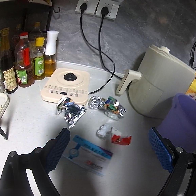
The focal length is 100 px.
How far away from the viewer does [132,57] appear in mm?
462

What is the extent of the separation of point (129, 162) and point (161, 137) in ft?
0.66

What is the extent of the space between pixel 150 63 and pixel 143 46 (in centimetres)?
16.6

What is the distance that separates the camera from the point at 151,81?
0.31 metres

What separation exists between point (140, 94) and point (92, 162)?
0.29m

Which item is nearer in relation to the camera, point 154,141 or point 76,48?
point 154,141

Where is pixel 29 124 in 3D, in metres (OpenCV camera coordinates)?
(-0.203, 0.074, 0.249)

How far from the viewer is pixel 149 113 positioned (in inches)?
14.26

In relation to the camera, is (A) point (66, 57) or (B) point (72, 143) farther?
(A) point (66, 57)

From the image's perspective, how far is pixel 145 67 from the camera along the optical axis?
342 mm

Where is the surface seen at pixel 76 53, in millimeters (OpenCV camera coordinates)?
(-105, -210, 459)

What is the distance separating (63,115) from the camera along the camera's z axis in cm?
30.6

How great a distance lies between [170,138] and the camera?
21.6cm

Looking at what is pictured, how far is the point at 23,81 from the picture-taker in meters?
0.34

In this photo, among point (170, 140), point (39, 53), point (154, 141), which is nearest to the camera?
point (154, 141)

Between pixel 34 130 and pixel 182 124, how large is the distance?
37.7cm

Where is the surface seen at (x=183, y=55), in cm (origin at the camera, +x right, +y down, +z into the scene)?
(47.8, -25.0, 40.3)

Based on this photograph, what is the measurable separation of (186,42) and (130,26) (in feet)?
1.11

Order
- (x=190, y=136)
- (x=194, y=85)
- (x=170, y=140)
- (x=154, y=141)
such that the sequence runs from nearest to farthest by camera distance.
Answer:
(x=154, y=141)
(x=190, y=136)
(x=170, y=140)
(x=194, y=85)

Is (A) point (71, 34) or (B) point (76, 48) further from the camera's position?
(B) point (76, 48)

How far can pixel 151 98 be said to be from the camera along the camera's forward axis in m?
0.33

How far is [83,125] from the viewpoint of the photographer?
299 millimetres

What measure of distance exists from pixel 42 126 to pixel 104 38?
0.42 meters
